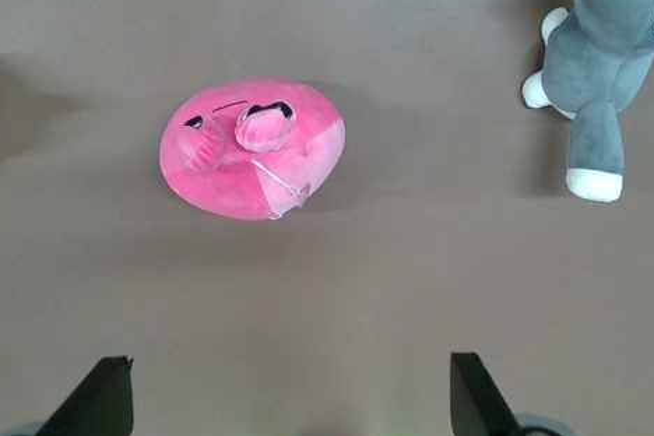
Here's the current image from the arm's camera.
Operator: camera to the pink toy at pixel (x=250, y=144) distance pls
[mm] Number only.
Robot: 451
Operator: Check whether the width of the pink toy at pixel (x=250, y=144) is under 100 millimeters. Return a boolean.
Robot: False
